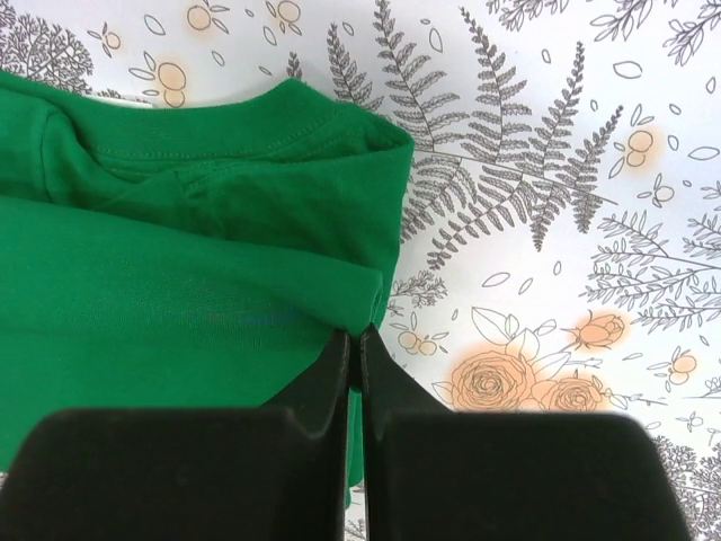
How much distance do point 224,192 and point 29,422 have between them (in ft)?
0.477

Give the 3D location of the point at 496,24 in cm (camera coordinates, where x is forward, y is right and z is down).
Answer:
(15.4, 4.8, -8.8)

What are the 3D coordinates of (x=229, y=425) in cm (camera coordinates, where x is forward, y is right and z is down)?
(3.3, -1.0, 1.1)

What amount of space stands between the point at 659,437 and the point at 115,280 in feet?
0.862

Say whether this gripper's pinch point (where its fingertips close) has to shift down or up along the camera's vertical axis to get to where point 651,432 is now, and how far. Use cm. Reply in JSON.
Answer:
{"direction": "down", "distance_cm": 6.0}

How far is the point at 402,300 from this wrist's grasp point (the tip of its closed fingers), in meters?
0.057

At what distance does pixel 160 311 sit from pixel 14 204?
0.067 metres

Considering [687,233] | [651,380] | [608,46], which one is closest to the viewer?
[608,46]

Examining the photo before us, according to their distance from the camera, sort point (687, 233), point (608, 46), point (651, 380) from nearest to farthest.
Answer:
point (608, 46)
point (687, 233)
point (651, 380)

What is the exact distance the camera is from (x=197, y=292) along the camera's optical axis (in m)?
0.165

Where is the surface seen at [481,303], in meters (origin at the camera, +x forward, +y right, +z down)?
(0.199, 0.054, 0.013)

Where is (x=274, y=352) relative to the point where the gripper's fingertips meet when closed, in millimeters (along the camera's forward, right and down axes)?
(25, -33, 11)

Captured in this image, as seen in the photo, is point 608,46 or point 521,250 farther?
point 521,250

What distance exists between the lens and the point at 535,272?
191mm

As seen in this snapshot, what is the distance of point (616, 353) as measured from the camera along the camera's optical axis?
204 mm

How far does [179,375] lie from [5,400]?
86mm

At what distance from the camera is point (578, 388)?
0.701 feet

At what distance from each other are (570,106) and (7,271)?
217 millimetres

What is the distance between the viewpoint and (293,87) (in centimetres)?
16.3

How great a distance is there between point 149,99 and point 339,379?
14.5cm

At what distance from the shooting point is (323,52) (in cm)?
16.2

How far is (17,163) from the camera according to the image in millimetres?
177

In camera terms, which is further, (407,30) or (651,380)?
(651,380)

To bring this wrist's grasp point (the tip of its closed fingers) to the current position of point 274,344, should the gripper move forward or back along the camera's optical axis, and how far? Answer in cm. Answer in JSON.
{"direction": "forward", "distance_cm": 2.3}

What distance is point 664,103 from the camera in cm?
16.0

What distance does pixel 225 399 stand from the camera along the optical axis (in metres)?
0.190

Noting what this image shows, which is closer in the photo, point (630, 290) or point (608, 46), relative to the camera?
point (608, 46)
